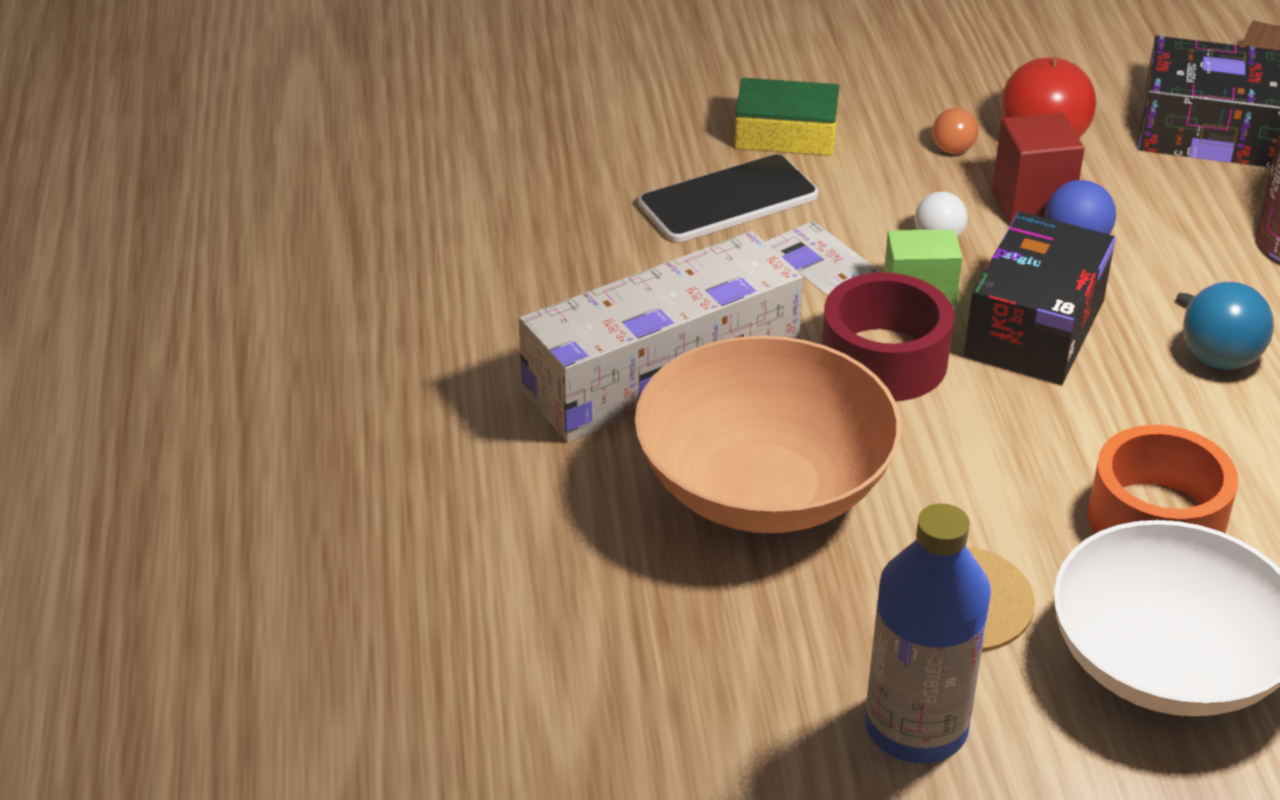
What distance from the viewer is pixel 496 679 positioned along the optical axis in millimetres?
1342

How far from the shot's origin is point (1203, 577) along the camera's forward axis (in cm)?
138.8

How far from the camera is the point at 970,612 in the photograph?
1.213m

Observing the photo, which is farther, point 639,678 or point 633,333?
point 633,333

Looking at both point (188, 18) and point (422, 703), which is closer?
point (422, 703)

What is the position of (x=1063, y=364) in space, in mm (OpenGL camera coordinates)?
(318, 27, -1552)

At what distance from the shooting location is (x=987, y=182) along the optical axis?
1.769 metres

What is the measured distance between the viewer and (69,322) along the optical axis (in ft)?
5.326

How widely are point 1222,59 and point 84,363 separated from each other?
0.996m

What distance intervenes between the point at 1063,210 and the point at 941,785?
57.0 cm

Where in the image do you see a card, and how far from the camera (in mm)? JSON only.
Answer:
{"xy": [819, 256], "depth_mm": 1688}

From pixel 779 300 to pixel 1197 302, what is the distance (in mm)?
315

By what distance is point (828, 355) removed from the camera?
1.501m

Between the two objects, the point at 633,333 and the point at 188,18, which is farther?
the point at 188,18

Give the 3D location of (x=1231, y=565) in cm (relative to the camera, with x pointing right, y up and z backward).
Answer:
(39.4, -11.0, -137.9)

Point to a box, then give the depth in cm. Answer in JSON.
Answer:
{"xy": [1039, 297], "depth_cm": 154.2}

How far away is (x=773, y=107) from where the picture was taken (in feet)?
5.858

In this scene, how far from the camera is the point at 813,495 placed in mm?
1468

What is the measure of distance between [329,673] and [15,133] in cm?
72.3
